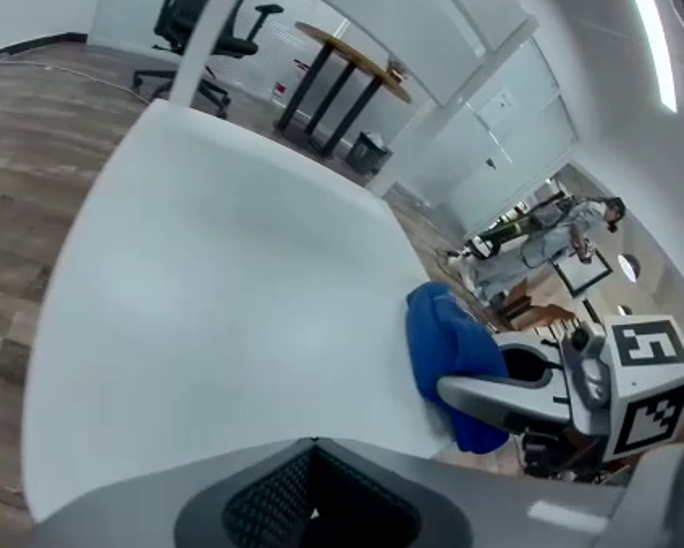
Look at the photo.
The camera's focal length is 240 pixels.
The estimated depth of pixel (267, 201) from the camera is 22.3 centimeters.
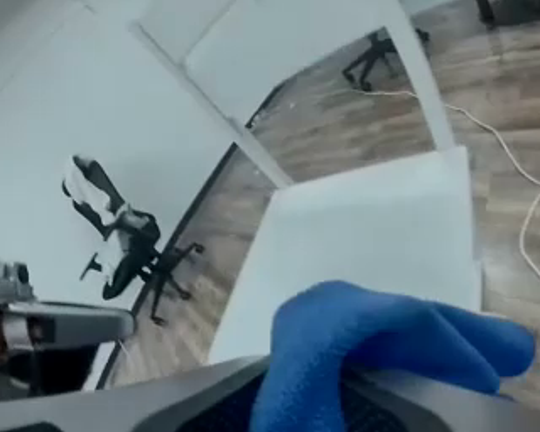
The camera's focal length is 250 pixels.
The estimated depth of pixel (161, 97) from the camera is 234.3 centimeters.
